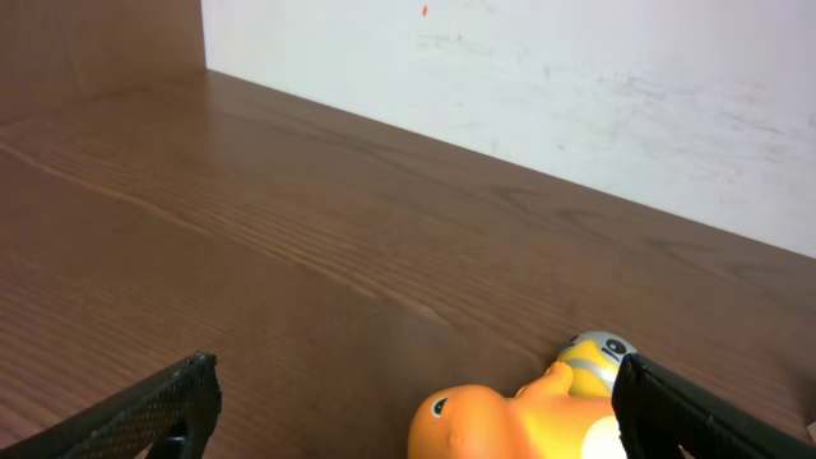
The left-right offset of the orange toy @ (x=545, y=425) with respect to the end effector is 0.069 m right.
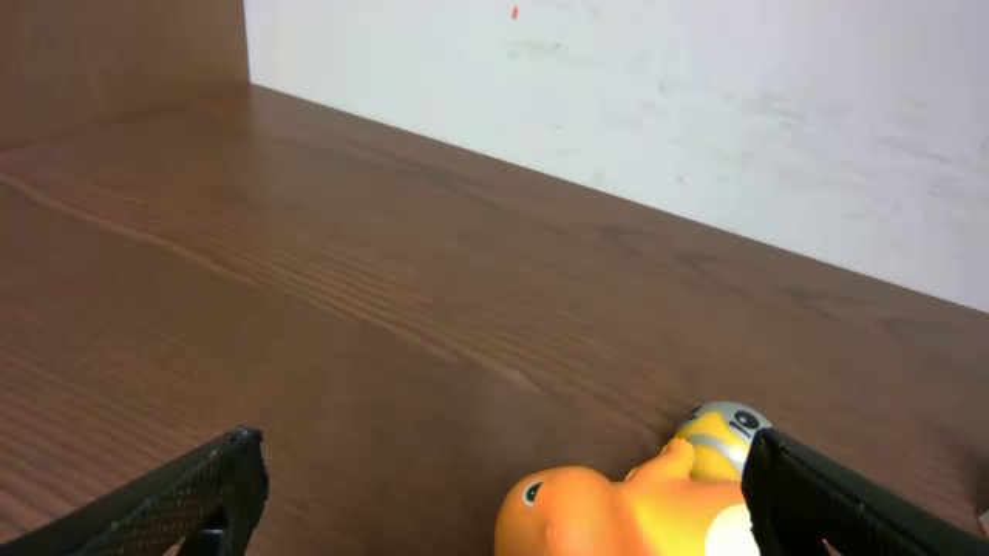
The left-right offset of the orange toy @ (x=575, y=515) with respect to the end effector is 0.031 m right.
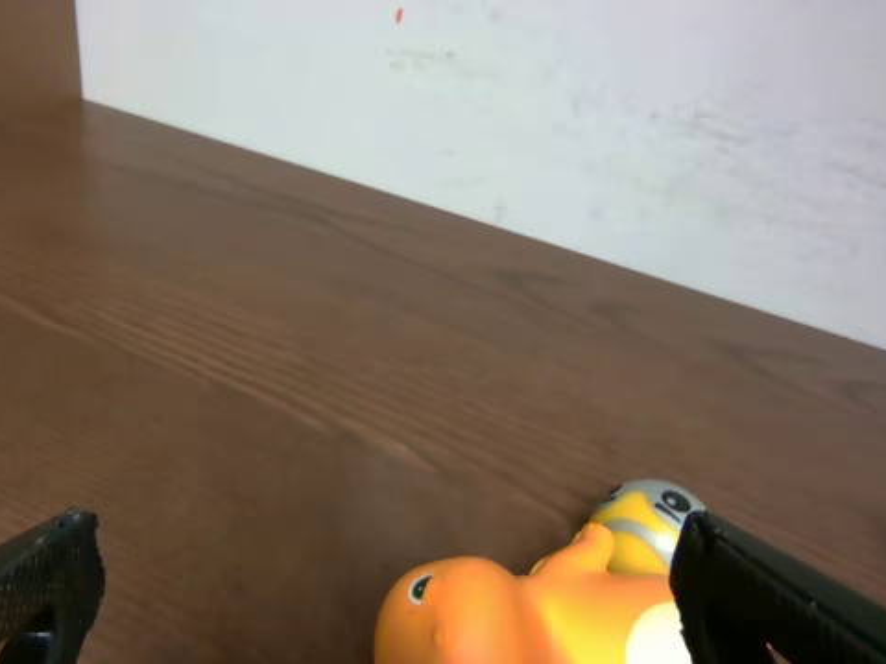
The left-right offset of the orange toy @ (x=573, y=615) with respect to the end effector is 0.069 m right.
